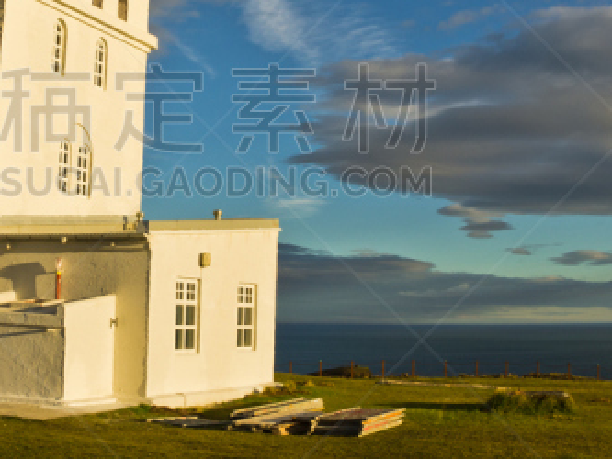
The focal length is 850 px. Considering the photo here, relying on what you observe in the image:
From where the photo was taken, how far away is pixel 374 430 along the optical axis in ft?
46.4

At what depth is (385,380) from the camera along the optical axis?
27347mm

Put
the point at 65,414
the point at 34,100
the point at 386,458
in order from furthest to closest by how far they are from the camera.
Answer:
the point at 34,100
the point at 65,414
the point at 386,458

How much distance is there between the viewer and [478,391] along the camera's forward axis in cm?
2416

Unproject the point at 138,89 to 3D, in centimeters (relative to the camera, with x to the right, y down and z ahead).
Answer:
(-496, -414, 2438)

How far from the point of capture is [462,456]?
1193 centimetres

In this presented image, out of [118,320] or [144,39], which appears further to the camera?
[144,39]

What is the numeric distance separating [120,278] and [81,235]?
4.14 feet

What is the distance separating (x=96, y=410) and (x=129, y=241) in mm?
3431

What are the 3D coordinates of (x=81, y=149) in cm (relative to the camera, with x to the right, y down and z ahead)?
(-605, -214, 2222)

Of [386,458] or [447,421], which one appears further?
[447,421]

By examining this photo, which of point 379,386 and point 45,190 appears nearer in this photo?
point 45,190

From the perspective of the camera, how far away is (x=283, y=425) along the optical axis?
1431cm

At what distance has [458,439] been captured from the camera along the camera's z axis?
13609mm

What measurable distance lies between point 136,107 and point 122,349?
30.1 ft

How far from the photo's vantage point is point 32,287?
18656mm

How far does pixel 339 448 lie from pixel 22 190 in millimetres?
11209

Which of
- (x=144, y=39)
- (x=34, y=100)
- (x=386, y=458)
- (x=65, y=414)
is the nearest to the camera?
(x=386, y=458)

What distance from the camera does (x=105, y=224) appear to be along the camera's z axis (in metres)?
18.6

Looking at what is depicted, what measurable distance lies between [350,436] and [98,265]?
22.8 ft

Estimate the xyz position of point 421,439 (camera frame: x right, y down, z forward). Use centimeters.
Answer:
(169, 313, 1349)

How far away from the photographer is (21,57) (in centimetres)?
1982

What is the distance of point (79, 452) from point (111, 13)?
15216mm
